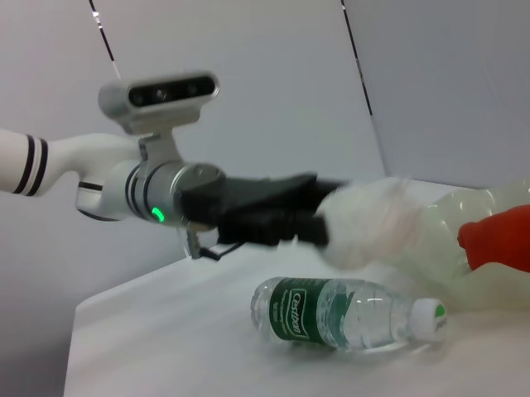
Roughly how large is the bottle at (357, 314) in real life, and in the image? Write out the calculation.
Physical size ~ 18.0 cm
Edges: (251, 310), (447, 319)
Apparent size = sqrt((447 - 251)**2 + (319 - 310)**2) = 196 px
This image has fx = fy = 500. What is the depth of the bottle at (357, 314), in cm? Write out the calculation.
Distance = focal length * physical size / apparent size = 500 * 18.0 / 196 = 45.9 cm
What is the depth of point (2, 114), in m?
0.793
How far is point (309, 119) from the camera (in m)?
0.916
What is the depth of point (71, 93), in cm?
81.3
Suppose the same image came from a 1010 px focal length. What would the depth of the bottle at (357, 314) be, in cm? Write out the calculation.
Distance = focal length * physical size / apparent size = 1010 * 18.0 / 196 = 92.8 cm
